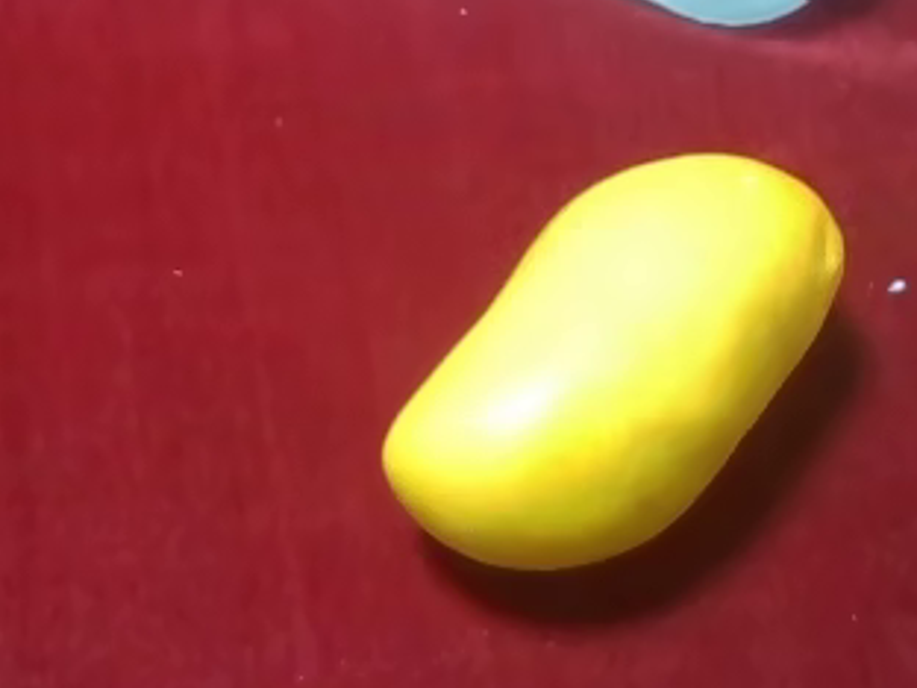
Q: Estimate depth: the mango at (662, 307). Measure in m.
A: 0.352 m
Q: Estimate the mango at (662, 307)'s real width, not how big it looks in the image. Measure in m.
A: 0.056 m
